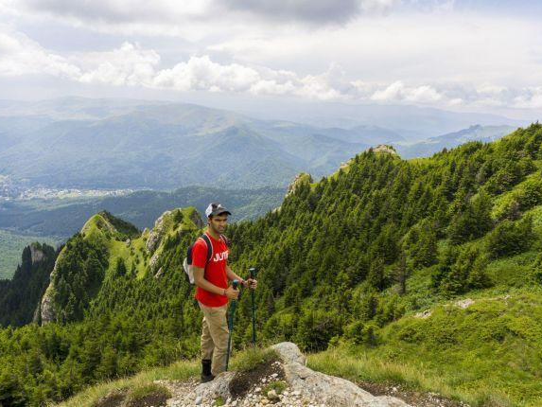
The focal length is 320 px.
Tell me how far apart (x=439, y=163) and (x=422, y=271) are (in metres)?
38.8

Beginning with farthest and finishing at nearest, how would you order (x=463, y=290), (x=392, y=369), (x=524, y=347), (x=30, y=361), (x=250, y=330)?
(x=30, y=361) → (x=250, y=330) → (x=463, y=290) → (x=524, y=347) → (x=392, y=369)

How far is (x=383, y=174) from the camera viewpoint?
239 ft

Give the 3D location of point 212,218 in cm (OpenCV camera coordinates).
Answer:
(-165, 42, 903)

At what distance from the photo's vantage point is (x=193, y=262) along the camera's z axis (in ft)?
28.7

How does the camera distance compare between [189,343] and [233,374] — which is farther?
[189,343]

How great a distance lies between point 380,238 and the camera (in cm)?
4255

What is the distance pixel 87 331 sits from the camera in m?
51.9

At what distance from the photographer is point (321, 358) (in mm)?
12828

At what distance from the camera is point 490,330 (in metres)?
18.1

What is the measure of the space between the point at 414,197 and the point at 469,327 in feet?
121

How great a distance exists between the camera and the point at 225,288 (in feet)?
32.0

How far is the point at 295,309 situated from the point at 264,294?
1104 cm

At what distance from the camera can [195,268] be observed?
871cm

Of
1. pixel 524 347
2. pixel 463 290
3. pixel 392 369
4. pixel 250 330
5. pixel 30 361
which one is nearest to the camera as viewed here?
pixel 392 369

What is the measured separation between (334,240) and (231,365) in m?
48.9

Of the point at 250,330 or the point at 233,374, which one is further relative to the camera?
the point at 250,330

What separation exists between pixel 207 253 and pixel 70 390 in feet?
117

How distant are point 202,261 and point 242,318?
3544 centimetres

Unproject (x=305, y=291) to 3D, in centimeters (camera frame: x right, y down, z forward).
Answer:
(523, 1356, 4836)

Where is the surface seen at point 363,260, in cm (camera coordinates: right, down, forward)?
(1242, 769, 4204)

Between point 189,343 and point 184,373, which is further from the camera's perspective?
point 189,343

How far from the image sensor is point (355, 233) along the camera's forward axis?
2240 inches
